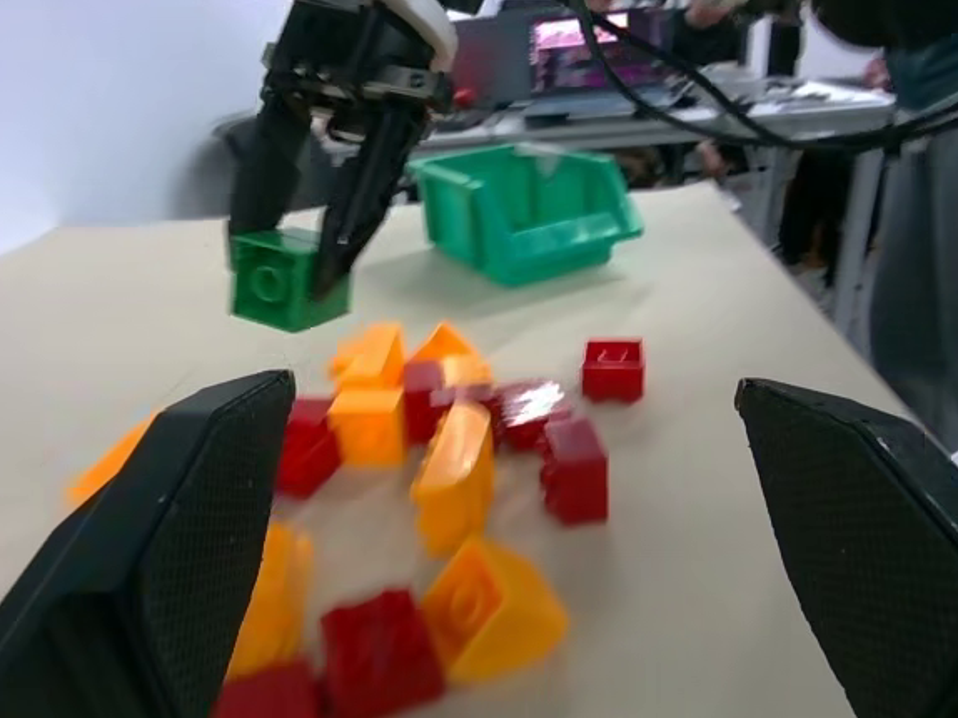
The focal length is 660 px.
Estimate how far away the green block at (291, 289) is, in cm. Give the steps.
Physical span ≈ 4.1 cm
Edge pixels: (289, 331), (294, 229)
Span in pixels = √((294 − 289)² + (331 − 229)²) = 102 px
Distance from the camera = focal length × physical span / span in pixels = 660 × 4.1 / 102 = 26.5 cm
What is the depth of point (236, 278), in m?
0.251
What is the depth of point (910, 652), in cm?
6.4
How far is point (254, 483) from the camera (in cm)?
8.5
